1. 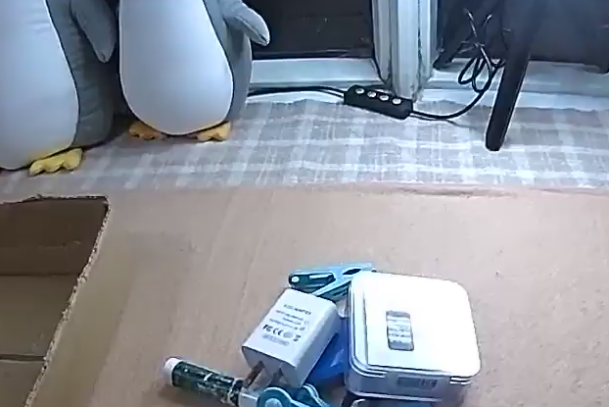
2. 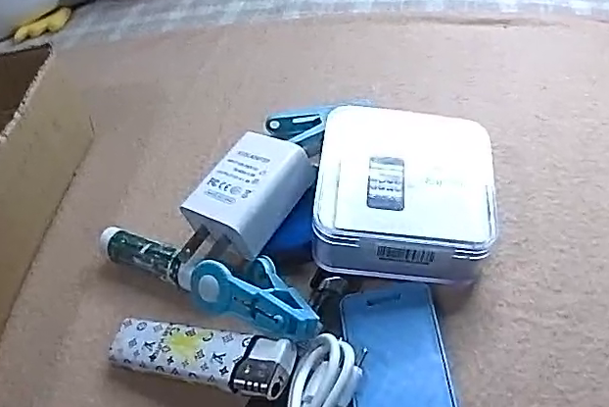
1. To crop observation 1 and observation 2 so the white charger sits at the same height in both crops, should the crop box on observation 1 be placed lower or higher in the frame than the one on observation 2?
lower
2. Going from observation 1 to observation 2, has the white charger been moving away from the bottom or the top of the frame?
the bottom
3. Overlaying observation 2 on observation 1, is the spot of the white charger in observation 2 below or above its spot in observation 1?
above
